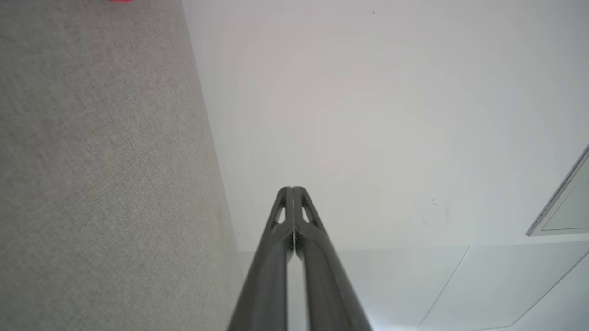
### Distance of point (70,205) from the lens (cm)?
Maybe 14.5 cm.

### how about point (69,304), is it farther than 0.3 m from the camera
no

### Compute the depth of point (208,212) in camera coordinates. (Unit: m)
That's 0.368 m.

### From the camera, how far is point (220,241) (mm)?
Depth: 423 mm.

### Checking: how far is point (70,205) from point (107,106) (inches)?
It's about 3.1 in.

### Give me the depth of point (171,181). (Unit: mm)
Estimated at 260 mm.

